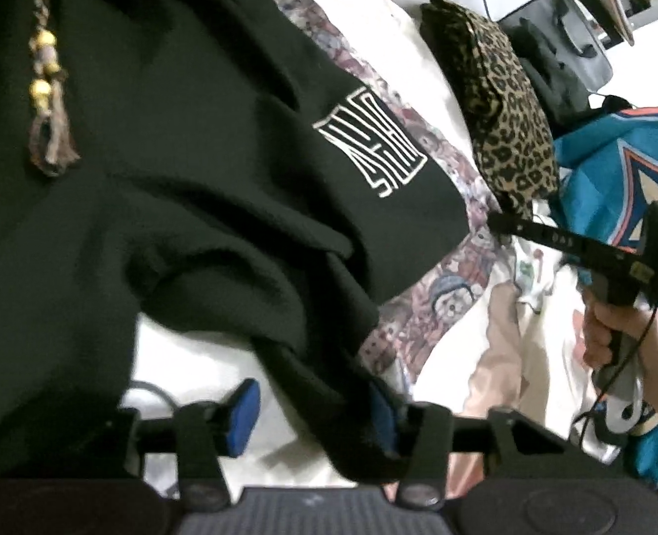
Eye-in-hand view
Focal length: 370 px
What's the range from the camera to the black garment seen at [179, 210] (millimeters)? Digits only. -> 168
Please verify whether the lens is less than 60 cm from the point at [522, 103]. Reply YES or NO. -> YES.
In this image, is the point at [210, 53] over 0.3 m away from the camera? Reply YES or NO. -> NO.
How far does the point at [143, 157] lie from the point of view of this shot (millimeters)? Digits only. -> 166
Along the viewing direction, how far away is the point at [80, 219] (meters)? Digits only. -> 0.141
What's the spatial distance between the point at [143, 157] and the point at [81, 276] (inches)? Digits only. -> 2.7
